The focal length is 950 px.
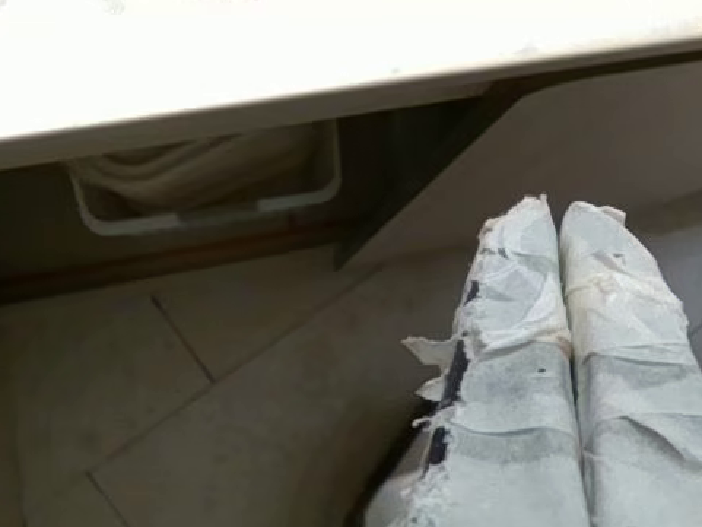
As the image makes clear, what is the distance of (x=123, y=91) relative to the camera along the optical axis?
339mm

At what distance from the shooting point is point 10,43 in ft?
1.110

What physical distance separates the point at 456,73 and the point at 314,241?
87.4cm

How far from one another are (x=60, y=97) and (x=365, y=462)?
0.981 m

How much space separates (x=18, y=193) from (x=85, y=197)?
0.193 m

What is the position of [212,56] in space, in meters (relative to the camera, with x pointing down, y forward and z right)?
(-0.073, 0.345, -0.047)

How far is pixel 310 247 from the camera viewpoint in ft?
4.032

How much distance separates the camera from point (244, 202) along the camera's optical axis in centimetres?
103.0

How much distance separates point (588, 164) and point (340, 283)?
0.619m

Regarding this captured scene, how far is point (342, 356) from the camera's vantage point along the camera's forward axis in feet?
4.186

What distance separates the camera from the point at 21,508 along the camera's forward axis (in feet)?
3.910

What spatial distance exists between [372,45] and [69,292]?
34.08 inches

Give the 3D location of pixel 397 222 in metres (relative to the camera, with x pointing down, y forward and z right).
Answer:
(-0.036, 0.857, 0.044)

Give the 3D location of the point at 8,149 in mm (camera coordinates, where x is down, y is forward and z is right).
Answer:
(-39, 343, -115)

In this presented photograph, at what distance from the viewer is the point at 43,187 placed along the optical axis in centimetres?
116.3

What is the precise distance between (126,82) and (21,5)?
43 mm

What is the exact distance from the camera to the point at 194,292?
49.71 inches

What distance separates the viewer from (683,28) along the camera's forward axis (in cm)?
37.2
